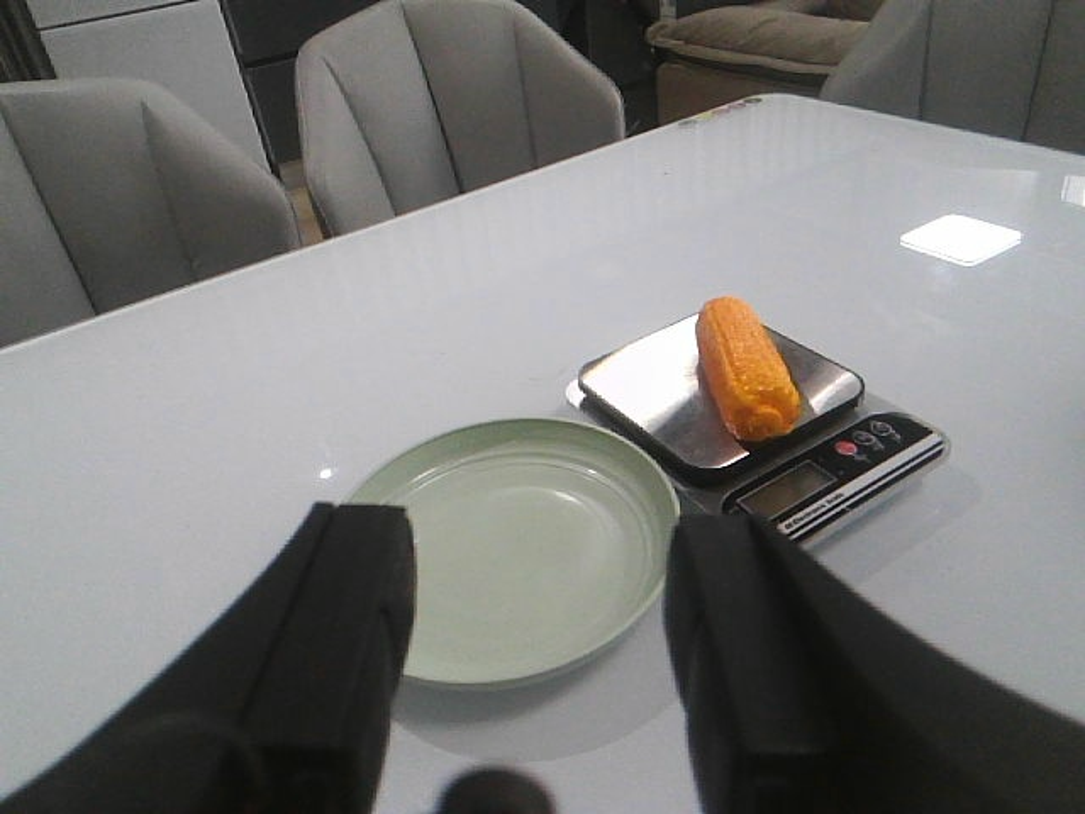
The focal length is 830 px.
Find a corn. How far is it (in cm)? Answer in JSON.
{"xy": [755, 394], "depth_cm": 45.5}
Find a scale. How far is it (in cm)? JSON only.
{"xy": [850, 457], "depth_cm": 47.5}
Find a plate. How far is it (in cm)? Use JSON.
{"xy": [545, 518], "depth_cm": 48.7}
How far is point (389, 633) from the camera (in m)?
0.10
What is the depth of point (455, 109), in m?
1.25
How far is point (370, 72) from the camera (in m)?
1.18
